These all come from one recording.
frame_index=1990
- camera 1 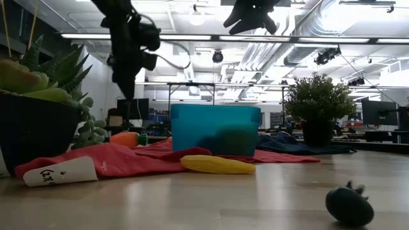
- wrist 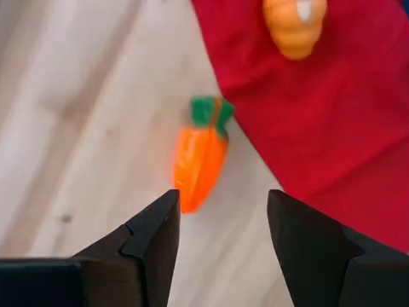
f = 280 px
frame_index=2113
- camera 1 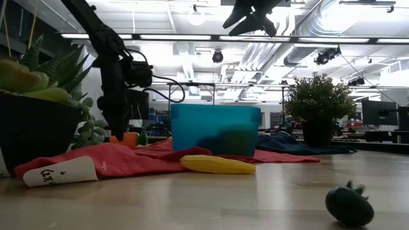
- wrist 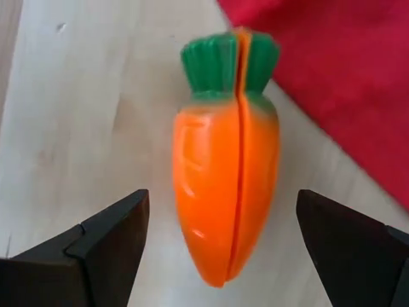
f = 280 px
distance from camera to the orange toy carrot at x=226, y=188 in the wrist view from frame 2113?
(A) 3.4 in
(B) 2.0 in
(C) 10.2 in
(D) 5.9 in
(A)
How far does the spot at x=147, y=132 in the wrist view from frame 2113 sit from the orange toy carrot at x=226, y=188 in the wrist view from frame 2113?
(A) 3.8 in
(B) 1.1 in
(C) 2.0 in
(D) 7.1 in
(C)
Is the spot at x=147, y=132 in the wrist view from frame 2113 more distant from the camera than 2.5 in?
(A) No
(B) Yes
(B)
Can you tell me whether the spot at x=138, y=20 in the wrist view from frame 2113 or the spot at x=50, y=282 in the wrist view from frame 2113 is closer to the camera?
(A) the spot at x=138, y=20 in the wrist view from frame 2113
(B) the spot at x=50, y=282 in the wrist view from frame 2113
(B)
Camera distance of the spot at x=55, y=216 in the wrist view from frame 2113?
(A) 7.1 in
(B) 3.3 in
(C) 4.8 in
(C)
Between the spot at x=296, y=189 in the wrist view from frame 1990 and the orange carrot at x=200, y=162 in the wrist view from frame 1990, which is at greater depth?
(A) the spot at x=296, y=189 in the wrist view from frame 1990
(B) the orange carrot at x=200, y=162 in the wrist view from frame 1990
(A)
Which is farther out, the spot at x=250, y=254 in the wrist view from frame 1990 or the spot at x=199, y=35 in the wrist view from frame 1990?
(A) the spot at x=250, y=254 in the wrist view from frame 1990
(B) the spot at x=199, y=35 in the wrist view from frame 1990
(A)
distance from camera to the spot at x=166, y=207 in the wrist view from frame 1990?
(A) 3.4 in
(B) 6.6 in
(A)
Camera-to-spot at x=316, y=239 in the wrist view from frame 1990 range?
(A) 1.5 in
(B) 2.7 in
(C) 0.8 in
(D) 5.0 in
(B)
